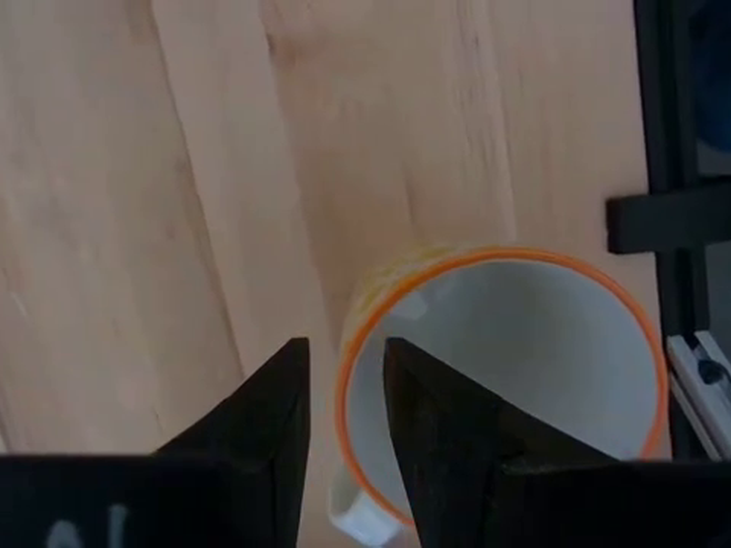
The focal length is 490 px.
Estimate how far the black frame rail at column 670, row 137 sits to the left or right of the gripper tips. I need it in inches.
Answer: Right 5.9 inches
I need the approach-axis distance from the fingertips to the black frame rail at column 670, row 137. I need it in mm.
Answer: Around 127 millimeters
